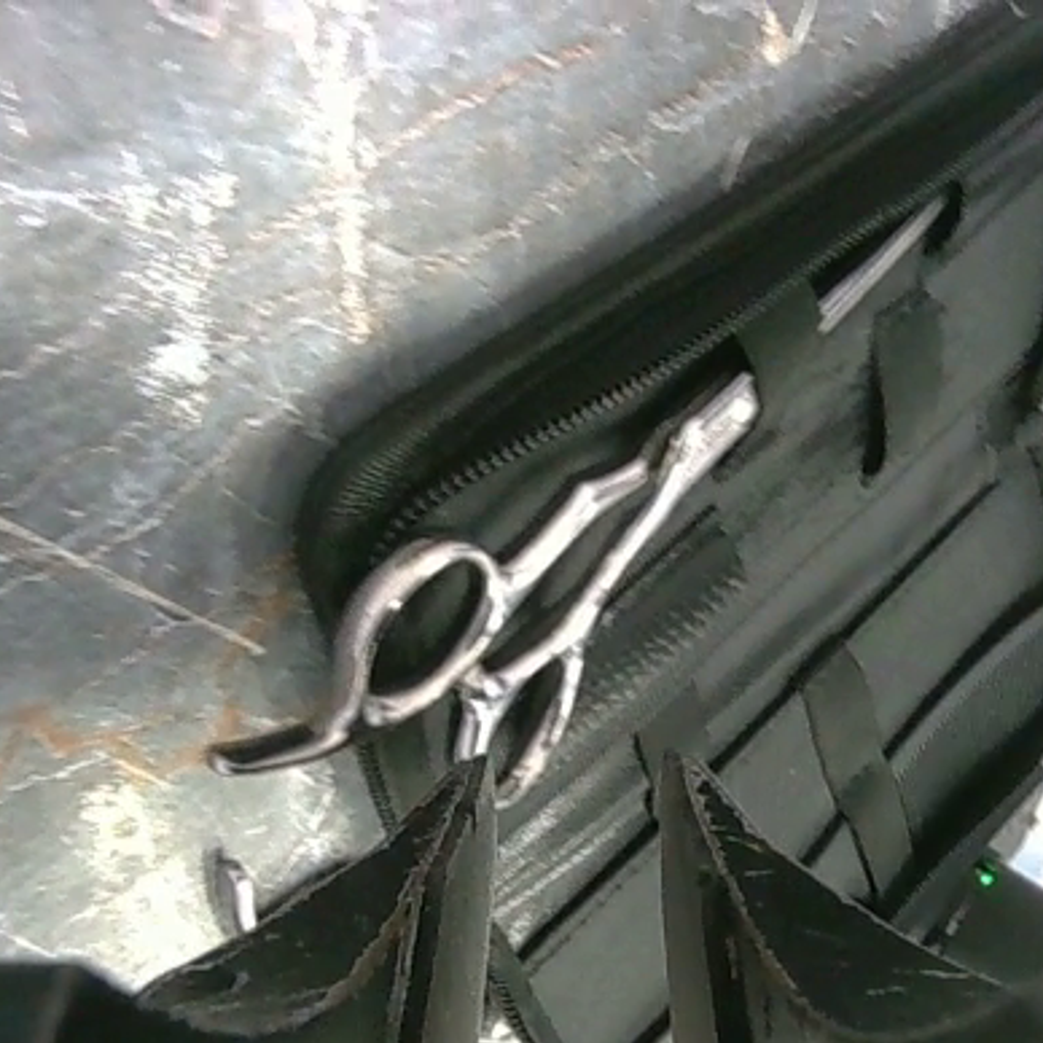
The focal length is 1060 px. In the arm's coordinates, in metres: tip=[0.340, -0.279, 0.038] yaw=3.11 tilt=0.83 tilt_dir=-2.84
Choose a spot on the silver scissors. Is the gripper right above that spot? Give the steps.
Silver scissors: at (724, 418)
Where the gripper would land: (480, 716)
Error right in the image ~ 0.049 m
Error up in the image ~ 0.035 m
Image right, in the arm's axes = (cos(yaw), sin(yaw)) = (cos(3.11), sin(3.11)) = (-1.000, 0.032)
Image up, in the arm's axes = (-sin(yaw), cos(yaw)) = (-0.032, -1.000)
Move = error right * image right + error up * image up = 0.049 * (-1.000, 0.032) + 0.035 * (-0.032, -1.000) = (-0.050, -0.033) m
Goal = tip + move = (0.340, -0.279) + (-0.050, -0.033) = (0.290, -0.312) m
Length of the move = sqrt((-0.050)**2 + (-0.033)**2) = 0.060 m
Lined up (within 0.02 m)? 0.060 >= 0.02, so no
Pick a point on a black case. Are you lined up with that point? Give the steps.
Black case: at (856, 630)
Where the gripper would land: (480, 716)
Error right in the image ~ 0.123 m
Error up in the image ~ -0.049 m (measured parallel to the ground, though from here the point appears above the landing spot)
Image right, in the arm's axes = (cos(yaw), sin(yaw)) = (cos(3.11), sin(3.11)) = (-1.000, 0.032)
Image up, in the arm's axes = (-sin(yaw), cos(yaw)) = (-0.032, -1.000)
Move = error right * image right + error up * image up = 0.123 * (-1.000, 0.032) + (-0.049) * (-0.032, -1.000) = (-0.121, 0.053) m
Goal = tip + move = (0.340, -0.279) + (-0.121, 0.053) = (0.219, -0.226) m
Length of the move = sqrt((-0.121)**2 + 0.053**2) = 0.132 m
Lined up (within 0.02 m)? 0.132 >= 0.02, so no
